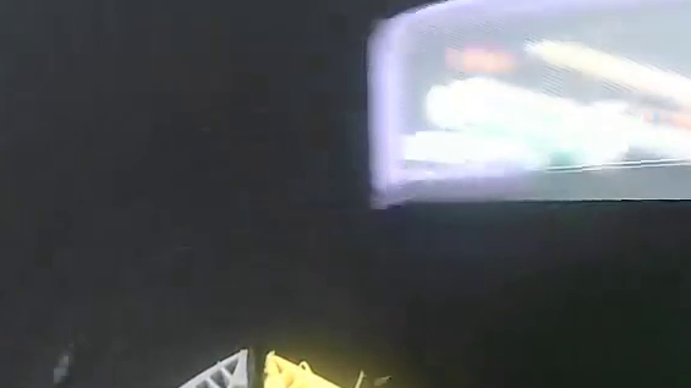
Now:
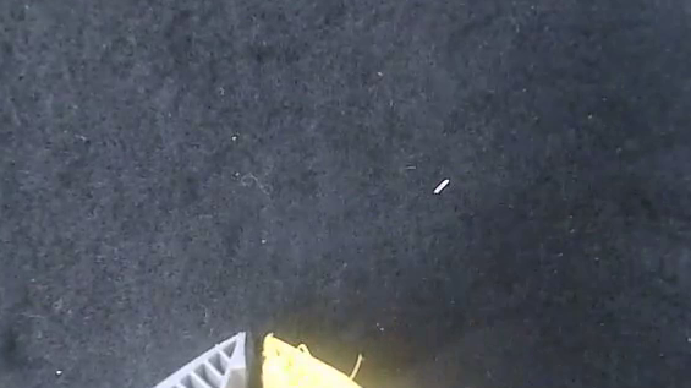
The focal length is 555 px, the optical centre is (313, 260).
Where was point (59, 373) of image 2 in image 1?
out of view
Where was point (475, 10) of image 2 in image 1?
[415, 274]
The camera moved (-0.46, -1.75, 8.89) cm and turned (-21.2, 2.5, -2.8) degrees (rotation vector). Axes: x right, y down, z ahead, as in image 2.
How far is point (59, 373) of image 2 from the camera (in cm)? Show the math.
Match in image 1: out of view, so can't triangulate
Depth by eye ≈ 14.1 cm
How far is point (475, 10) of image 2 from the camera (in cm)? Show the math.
Match in image 1: (415, 274)
Lens distortion: small
Without the rotation = (415, 274) rotated by (21.2, -2.5, 2.8) degrees = (400, 66)
Disparity in x = 400 - 475 = -75 px
Pixels from centre = 400 - 313 = 87 px
Depth = (focal length × move right - pixels from centre × move ahead) / disparity = (555 × (-0.46) - 87 × 8.89) / (-75) = (-255.3 - 773.43) / (-75) = -1028.73 / (-75) = 13.7 cm
